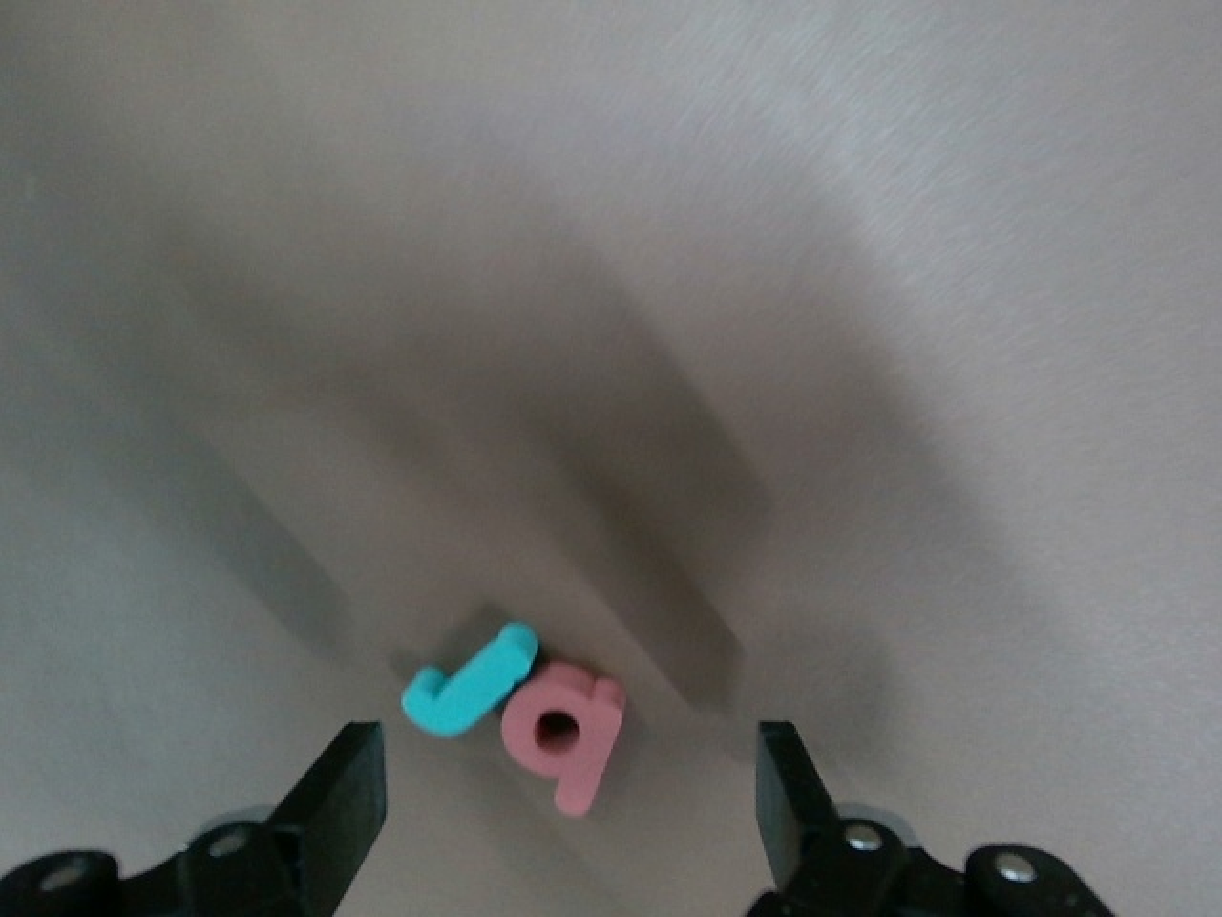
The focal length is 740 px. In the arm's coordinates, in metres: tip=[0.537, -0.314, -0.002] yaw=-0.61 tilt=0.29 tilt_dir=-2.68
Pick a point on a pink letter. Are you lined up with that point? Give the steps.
Pink letter: pixel (562, 721)
Spot straight below the gripper: (570, 746)
Error right in the image ≈ -0.002 m
Error up in the image ≈ 0.005 m
Image right, in the arm's axes = (cos(yaw), sin(yaw)) = (cos(-0.61), sin(-0.61)) = (0.820, -0.573)
Image up, in the arm's axes = (-sin(yaw), cos(yaw)) = (0.573, 0.820)
Move = error right · image right + error up · image up = -0.002 · (0.820, -0.573) + 0.005 · (0.573, 0.820) = (0.001, 0.005) m
Target = tip + move = (0.537, -0.314) + (0.001, 0.005) = (0.538, -0.309) m
Distance to move = √(0.001² + 0.005²) = 0.005 m
Lined up (within 0.02 m)? 0.005 < 0.02, so yes
